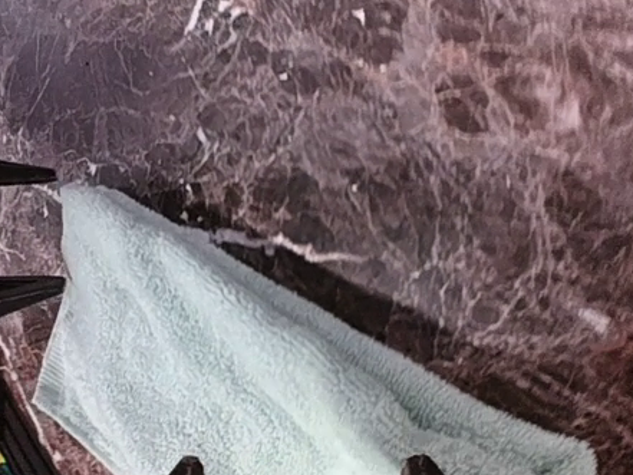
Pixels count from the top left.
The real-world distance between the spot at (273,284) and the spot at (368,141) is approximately 6 cm.
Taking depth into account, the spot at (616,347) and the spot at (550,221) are 4 cm apart.
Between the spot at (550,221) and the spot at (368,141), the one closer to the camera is the spot at (550,221).
